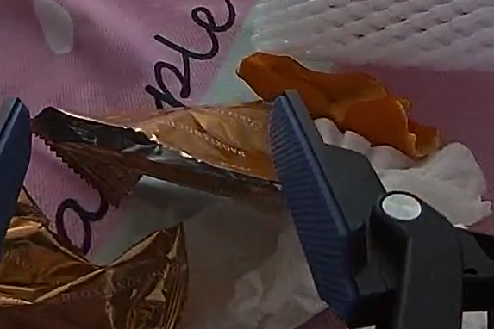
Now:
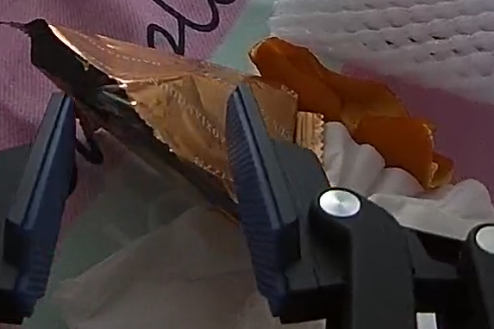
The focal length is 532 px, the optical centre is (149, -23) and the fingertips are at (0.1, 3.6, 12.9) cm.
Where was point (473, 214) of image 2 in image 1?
[456, 174]
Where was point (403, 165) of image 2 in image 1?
[388, 142]
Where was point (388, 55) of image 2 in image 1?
[356, 46]
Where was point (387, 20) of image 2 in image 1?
[350, 15]
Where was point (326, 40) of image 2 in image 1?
[302, 45]
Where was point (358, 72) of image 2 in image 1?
[340, 67]
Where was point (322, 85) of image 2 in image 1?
[308, 86]
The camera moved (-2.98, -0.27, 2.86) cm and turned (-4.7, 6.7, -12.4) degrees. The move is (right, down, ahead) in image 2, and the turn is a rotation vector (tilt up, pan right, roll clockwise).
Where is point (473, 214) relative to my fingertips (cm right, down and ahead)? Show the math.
Same point in image 1: (456, 174)
Lens distortion: too large to triangulate
Estimated depth ~ 12.1 cm
Right of the camera ~ 9.4 cm
Down from the camera ~ 6.8 cm
From the fingertips = (right, down, depth) - fingertips = (9.4, 6.8, 12.1) - (0.1, 3.6, 12.9) = (9.3, 3.2, -0.8) cm
If I closed now, would that point be between the fingertips? no
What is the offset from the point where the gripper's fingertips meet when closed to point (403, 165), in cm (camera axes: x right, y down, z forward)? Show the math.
Same point in image 1: (388, 142)
Lens distortion: too large to triangulate
Estimated depth ~ 13.9 cm
Right of the camera ~ 7.6 cm
Down from the camera ~ 5.7 cm
From the fingertips = (right, down, depth) - fingertips = (7.6, 5.7, 13.9) - (0.1, 3.6, 12.9) = (7.5, 2.1, 1.0) cm
If I closed now, would that point be between the fingertips? no
